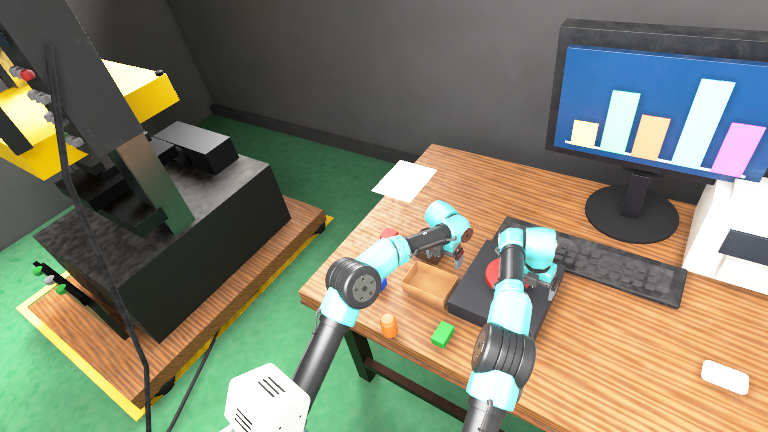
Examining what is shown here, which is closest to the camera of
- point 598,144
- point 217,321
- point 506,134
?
point 598,144

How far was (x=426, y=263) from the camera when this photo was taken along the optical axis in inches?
68.49

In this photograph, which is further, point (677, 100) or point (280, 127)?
point (280, 127)

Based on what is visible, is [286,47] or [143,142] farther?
[286,47]

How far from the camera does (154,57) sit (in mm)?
4028

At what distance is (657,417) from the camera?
121.3 centimetres

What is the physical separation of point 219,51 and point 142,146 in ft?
7.678

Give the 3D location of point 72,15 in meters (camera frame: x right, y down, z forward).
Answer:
(-1.070, -0.689, 1.497)

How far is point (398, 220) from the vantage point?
1945 mm

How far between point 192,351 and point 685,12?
295.0 centimetres

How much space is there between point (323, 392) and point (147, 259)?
44.31 inches

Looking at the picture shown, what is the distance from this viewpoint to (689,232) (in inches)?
65.40

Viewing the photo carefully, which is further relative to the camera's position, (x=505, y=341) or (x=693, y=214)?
(x=693, y=214)

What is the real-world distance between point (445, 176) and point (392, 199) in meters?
0.291

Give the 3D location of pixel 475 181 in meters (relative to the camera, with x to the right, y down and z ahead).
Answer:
(0.433, -0.163, 2.062)

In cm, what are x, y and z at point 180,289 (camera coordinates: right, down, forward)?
(-112.8, 40.7, 241.6)

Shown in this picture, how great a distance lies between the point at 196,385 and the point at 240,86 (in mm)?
2857

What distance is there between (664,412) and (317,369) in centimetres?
97.9

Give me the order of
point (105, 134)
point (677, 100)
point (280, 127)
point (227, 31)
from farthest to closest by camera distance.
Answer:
point (280, 127) > point (227, 31) > point (105, 134) > point (677, 100)

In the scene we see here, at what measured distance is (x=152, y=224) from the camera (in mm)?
2186

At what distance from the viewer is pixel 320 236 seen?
3.065m

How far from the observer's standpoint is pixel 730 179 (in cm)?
137.6

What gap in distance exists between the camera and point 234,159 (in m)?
2.776
